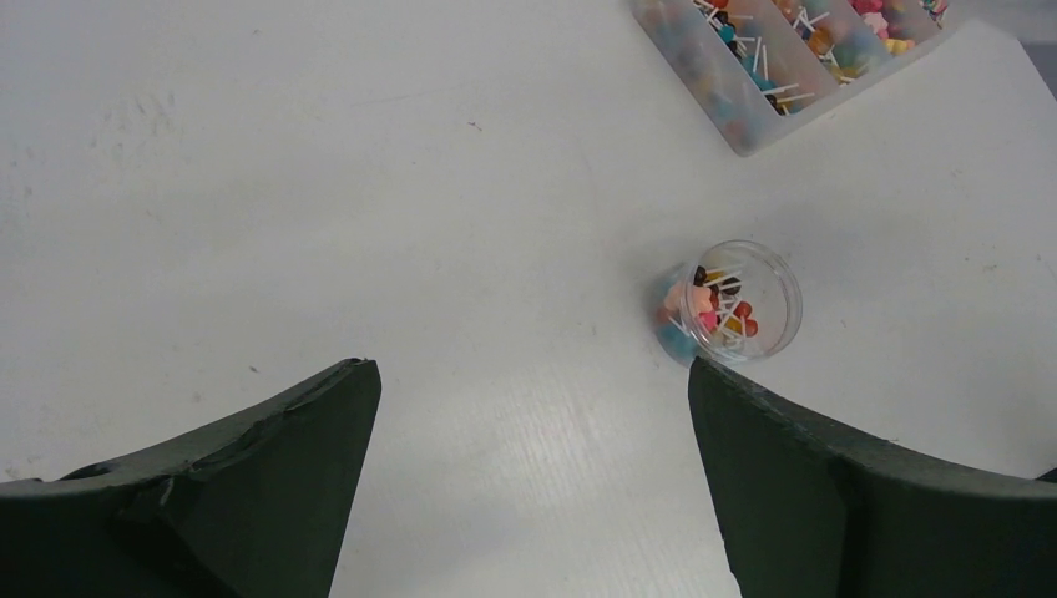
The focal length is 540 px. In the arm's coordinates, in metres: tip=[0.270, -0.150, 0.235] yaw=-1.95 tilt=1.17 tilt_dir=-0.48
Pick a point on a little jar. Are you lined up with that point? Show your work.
Little jar: pixel (728, 310)
Going straight down, the gripper lands at: (456, 424)
Gap right in the image ~ 0.180 m
Gap up in the image ~ 0.077 m
Image right, in the arm's axes = (cos(yaw), sin(yaw)) = (cos(-1.95), sin(-1.95)) = (-0.370, -0.929)
Image up, in the arm's axes = (-sin(yaw), cos(yaw)) = (0.929, -0.370)
Move = gap right * image right + gap up * image up = 0.180 * (-0.370, -0.929) + 0.077 * (0.929, -0.370) = (0.005, -0.196) m
New position = tip + move = (0.270, -0.150) + (0.005, -0.196) = (0.275, -0.346) m
Length of the move = sqrt(0.005**2 + (-0.196)**2) = 0.196 m
Lined up (within 0.02 m)? 0.196 >= 0.02, so no
